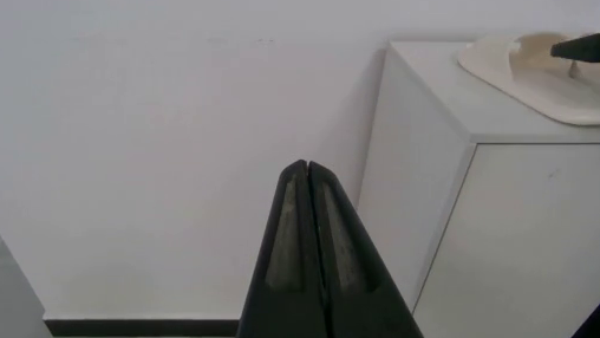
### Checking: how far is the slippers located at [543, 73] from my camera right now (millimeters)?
425 millimeters

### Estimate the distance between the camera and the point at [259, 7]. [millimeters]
516 millimeters

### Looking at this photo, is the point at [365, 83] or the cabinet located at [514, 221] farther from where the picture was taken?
The point at [365, 83]

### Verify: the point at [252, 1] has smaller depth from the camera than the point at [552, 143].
No

